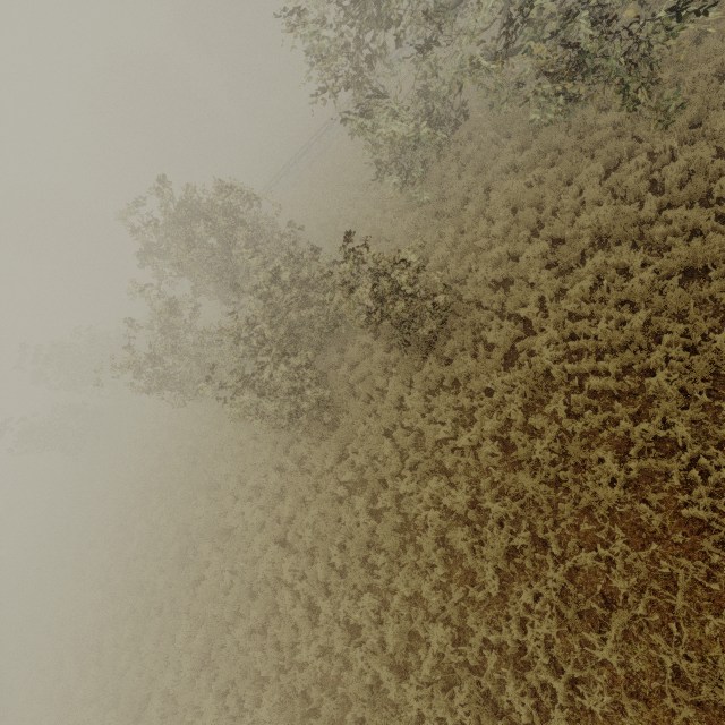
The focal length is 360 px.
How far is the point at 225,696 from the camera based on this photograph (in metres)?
9.96

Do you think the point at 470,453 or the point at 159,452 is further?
the point at 159,452

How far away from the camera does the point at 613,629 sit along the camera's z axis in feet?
18.2

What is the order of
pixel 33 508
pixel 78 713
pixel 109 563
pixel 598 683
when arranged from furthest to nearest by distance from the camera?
pixel 33 508 → pixel 109 563 → pixel 78 713 → pixel 598 683

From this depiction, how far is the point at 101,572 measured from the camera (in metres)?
16.9

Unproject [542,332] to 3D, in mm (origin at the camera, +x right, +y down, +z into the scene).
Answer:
(4419, -739, 8922)

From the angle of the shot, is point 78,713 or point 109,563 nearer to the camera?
point 78,713

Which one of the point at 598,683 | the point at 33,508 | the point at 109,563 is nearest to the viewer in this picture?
the point at 598,683

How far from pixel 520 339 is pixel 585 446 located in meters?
3.18

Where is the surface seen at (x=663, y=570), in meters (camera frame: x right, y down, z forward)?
(4.69, 3.24, 5.65)

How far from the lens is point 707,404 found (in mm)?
6480

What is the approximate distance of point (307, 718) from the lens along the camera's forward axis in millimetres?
8180

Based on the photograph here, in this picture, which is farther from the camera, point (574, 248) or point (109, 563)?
point (109, 563)

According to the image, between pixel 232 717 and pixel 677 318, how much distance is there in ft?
47.0

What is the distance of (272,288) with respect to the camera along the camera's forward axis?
38.4ft

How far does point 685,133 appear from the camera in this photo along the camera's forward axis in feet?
29.2

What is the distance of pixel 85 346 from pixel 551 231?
31.4m

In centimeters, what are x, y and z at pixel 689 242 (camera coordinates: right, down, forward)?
(662, -242, 734)

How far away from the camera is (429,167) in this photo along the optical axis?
52.4 feet

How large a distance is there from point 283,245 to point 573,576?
15.9 meters
